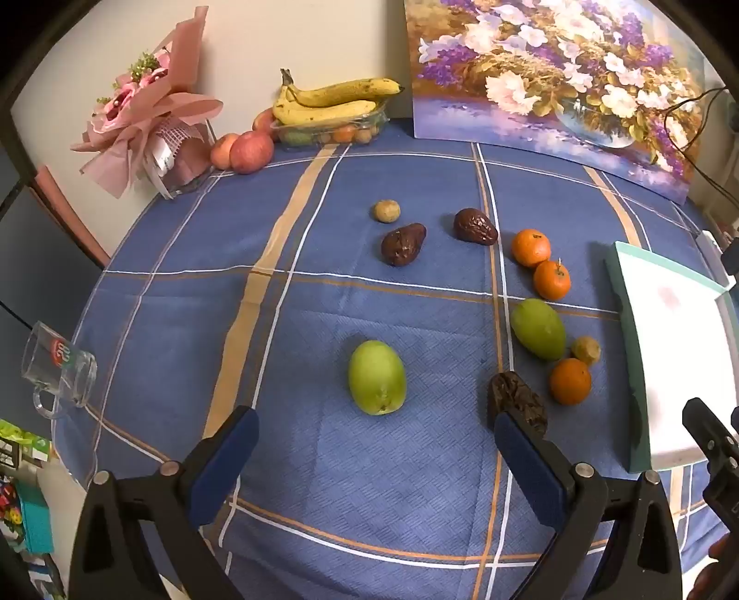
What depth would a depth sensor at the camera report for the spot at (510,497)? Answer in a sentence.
The spot at (510,497) lies at roughly 15.2 cm from the camera.
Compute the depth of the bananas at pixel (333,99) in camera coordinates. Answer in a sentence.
The bananas at pixel (333,99) sits 33.6 cm from the camera.
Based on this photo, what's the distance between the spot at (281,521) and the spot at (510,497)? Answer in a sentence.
Going straight from the spot at (281,521) to the spot at (510,497) covers 16.2 cm.
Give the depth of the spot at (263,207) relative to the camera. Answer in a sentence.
The depth of the spot at (263,207) is 32.2 cm.
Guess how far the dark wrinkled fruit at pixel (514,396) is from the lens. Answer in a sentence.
The dark wrinkled fruit at pixel (514,396) lies at roughly 16.5 cm from the camera.
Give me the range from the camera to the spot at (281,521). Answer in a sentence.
Looking through the camera, the spot at (281,521) is about 15.9 cm away.
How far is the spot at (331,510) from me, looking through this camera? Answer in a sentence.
From the lens, the spot at (331,510) is about 16.2 cm away.
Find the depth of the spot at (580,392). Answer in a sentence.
The spot at (580,392) is at a depth of 15.8 cm.
